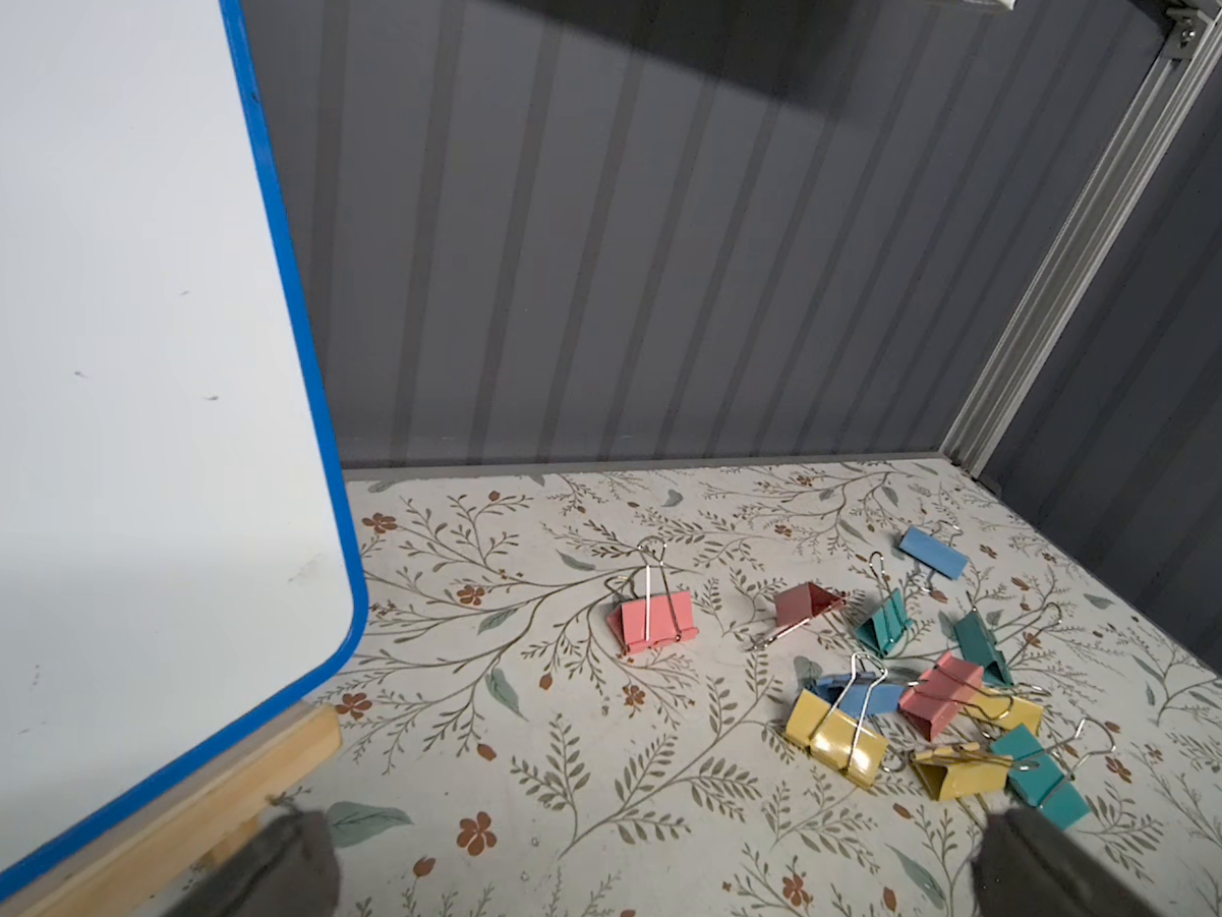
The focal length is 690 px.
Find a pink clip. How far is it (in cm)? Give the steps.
Pixel: (942, 693)
Edge pixels: (913, 725), (968, 662)
Apparent span = √((968 - 913)² + (725 - 662)²) = 84 px
Physical span ≈ 5.1 cm
Distance from the camera = focal length · physical span / apparent span = 690 · 5.1 / 84 = 41.9 cm
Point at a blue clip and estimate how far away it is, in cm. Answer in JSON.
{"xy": [915, 545], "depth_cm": 56.2}
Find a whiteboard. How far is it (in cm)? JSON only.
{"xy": [19, 570], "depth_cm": 15.4}
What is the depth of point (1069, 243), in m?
0.711
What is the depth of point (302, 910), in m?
0.088
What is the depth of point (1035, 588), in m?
0.583
